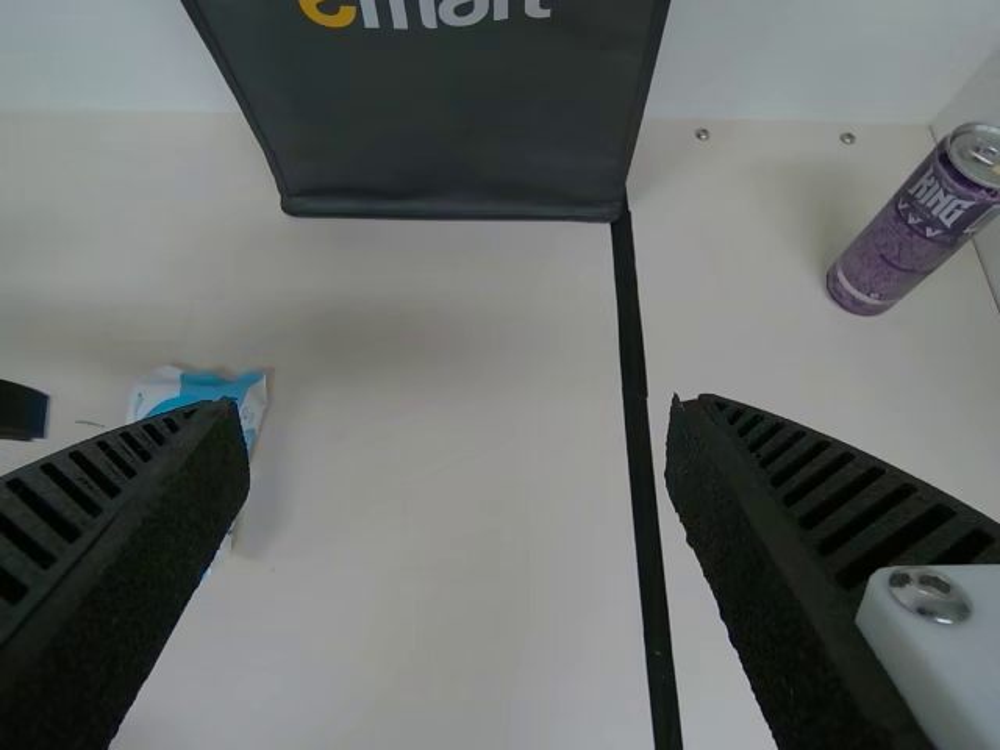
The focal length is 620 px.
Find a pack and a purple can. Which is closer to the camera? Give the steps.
Pack: pixel (194, 388), depth ~ 45.1 cm
Purple can: pixel (914, 227), depth ~ 40.8 cm
Depths: 40.8 < 45.1
Closer to the camera: purple can
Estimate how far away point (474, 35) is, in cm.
39.0
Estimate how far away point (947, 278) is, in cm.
52.2
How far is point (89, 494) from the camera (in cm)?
8.2
